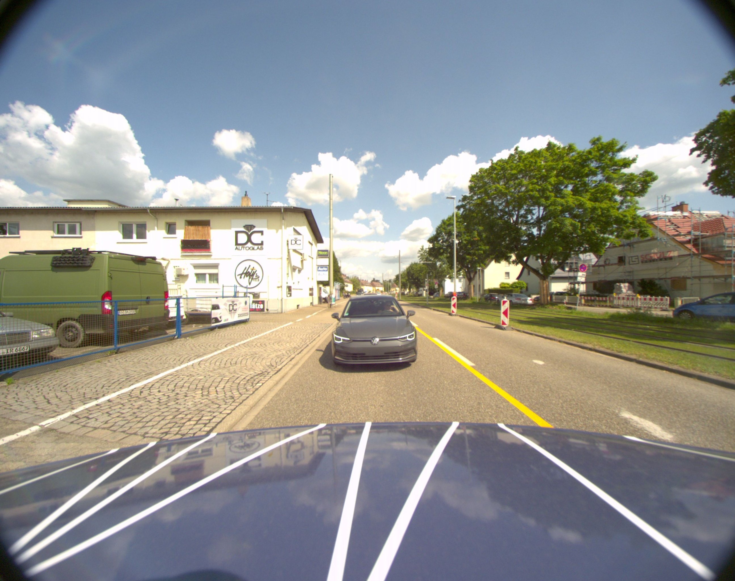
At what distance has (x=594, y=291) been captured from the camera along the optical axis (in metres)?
33.6

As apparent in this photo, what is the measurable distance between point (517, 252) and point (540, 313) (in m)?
6.56

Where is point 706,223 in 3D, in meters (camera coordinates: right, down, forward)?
(32.60, -6.70, 24.92)

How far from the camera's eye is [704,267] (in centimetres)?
2252

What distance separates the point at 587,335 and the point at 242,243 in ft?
63.9

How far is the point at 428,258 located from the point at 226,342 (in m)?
49.0

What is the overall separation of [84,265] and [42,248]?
19273 mm

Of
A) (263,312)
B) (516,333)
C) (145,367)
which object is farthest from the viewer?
(263,312)

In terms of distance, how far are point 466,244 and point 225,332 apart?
33.4 meters

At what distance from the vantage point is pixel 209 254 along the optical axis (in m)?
17.8

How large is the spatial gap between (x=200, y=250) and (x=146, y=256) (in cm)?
389

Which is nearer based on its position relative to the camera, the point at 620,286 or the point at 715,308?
the point at 715,308

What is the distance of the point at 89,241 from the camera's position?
1792 cm

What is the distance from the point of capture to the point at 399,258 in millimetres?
52554

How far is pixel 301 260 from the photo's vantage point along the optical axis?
21.6 meters

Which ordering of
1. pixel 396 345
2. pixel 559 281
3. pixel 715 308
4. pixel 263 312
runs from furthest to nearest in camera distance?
pixel 559 281 > pixel 263 312 > pixel 715 308 > pixel 396 345

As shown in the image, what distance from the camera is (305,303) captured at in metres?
23.0

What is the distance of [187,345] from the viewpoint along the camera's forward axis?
304 inches

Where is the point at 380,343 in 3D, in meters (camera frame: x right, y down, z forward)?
(0.21, 0.94, 4.81)

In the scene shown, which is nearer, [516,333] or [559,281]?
[516,333]

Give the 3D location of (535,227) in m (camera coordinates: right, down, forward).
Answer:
(17.75, -6.99, 27.53)

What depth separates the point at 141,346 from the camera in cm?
756

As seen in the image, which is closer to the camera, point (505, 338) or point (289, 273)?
point (505, 338)
